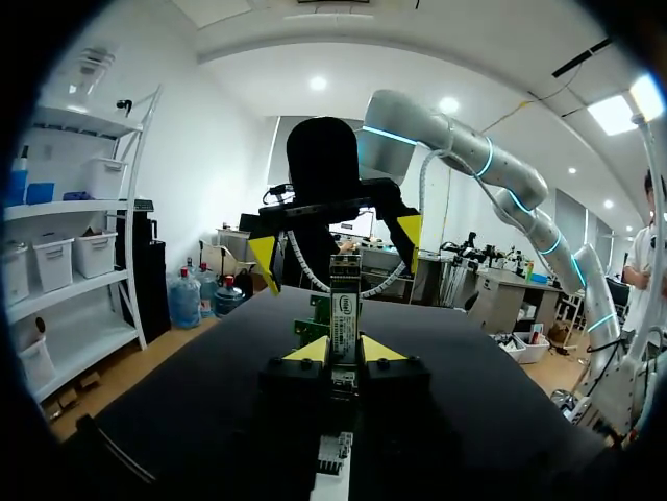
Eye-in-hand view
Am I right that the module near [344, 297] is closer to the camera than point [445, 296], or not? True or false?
true
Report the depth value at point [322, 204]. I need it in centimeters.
~21.3cm
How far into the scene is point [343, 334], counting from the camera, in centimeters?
~10.9cm
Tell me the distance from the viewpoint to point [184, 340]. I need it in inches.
~49.6in
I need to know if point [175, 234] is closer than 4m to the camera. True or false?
true
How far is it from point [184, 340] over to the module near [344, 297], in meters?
~1.788m
